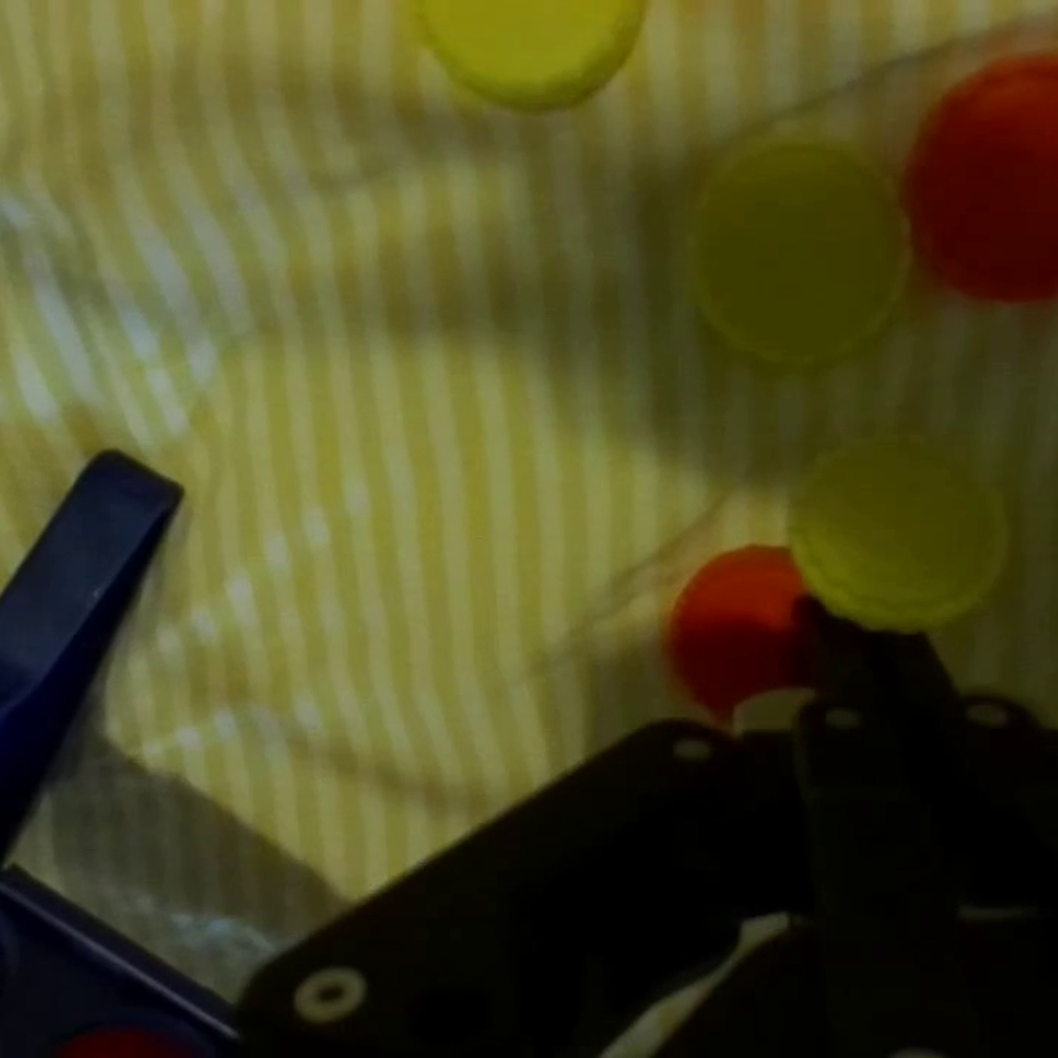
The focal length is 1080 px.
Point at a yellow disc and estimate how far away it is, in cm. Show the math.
Pixel: (801, 229)
Edges: (799, 143), (799, 366)
Span in pixels = 366 - 143 = 223 px
Actual span ~ 3.1 cm
Depth = focal length * actual span / span in pixels = 1080 * 3.1 / 223 = 15.0 cm
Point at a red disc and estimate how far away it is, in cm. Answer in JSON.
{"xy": [736, 607], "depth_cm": 17.0}
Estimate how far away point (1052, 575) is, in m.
0.17
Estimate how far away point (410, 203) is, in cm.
16.0
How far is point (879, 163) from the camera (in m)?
0.15
